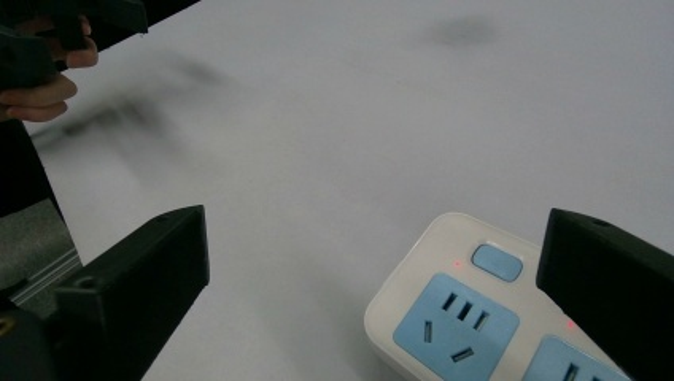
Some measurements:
width across the blue switch button: 11 mm
the white plastic power strip distance from viewpoint: 151 mm
measured depth of the blue switch button: 140 mm
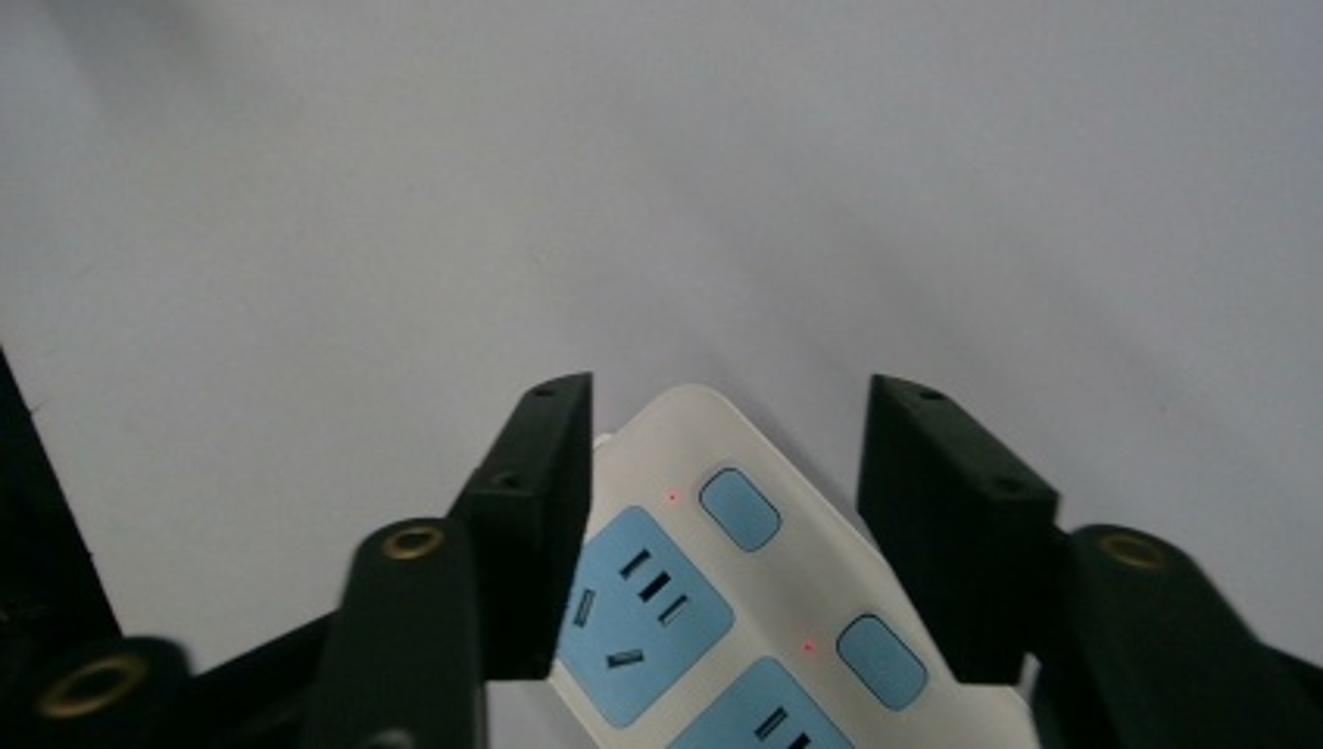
the power strip distance from viewpoint: 142 mm
measured depth of the blue switch button located at (731,500): 151 mm
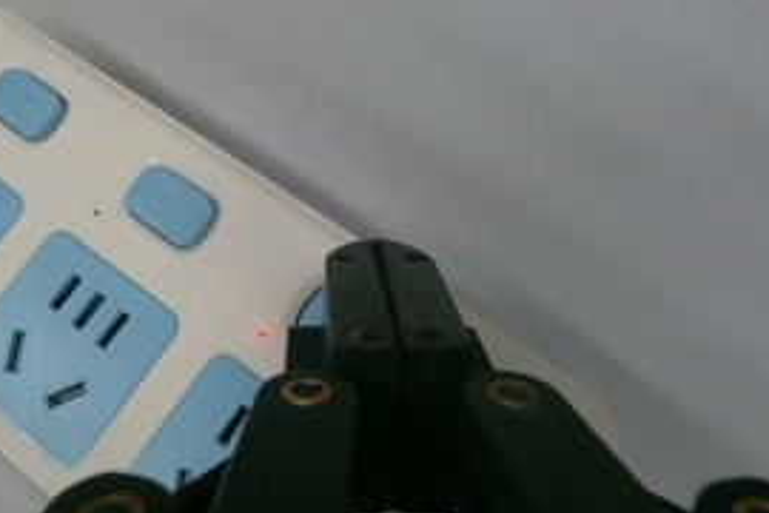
the power strip distance from viewpoint: 120 mm
measured depth of the blue switch button located at (175,209): 120 mm
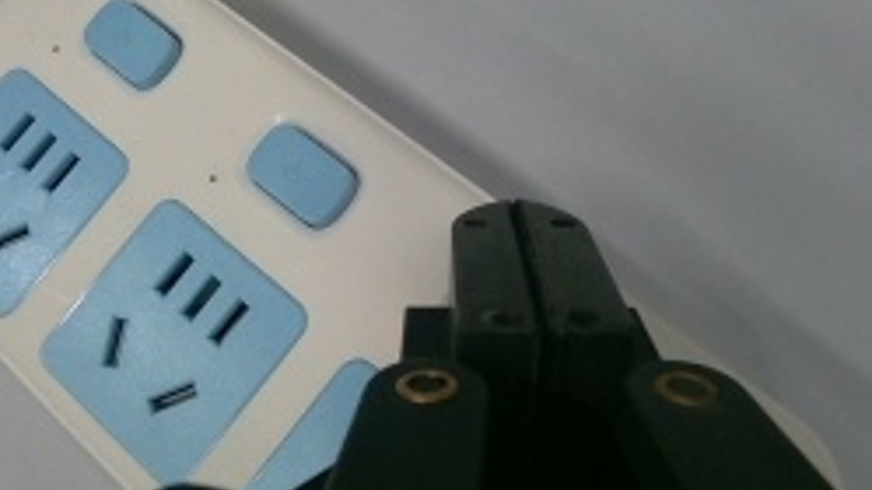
the power strip distance from viewpoint: 126 mm
measured depth of the blue switch button located at (302,176): 122 mm
